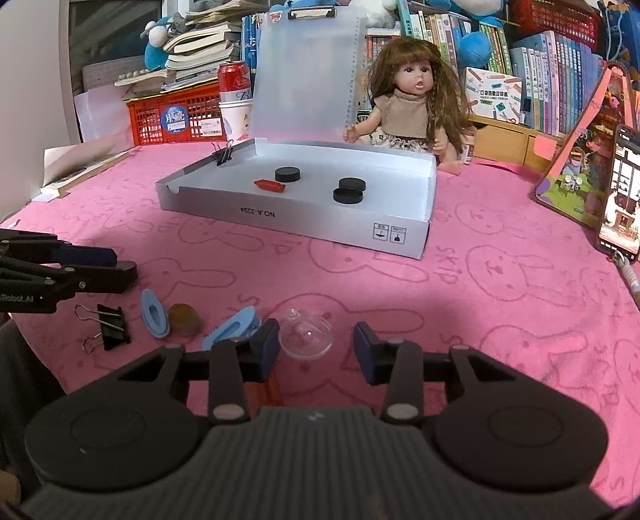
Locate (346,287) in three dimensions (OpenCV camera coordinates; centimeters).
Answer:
(2.1, 2.3, 21.2)

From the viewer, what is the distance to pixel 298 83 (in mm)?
510

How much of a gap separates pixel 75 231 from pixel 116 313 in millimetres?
230

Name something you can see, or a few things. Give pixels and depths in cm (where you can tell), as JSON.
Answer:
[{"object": "grey cardboard tray", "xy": [320, 228], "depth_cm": 25.4}, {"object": "black binder clip", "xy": [112, 327], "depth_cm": 16.2}, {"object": "clear plastic dome", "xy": [305, 339]}]

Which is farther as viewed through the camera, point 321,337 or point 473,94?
point 473,94

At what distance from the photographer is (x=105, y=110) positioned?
59.6 cm

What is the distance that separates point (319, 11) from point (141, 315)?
601 millimetres

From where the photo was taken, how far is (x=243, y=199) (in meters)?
0.27

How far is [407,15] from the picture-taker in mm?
432

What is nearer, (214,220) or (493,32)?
(214,220)

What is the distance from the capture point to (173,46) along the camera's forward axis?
1.724 feet

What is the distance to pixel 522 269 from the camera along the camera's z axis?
8.80 inches

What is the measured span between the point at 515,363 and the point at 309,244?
18.6cm

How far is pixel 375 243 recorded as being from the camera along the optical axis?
24.2 centimetres

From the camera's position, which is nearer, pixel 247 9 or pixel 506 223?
pixel 506 223

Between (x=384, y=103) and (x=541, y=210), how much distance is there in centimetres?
31.5

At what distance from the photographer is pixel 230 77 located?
1.607 feet

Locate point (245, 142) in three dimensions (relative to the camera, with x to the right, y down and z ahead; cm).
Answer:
(-11.7, -18.5, 45.5)
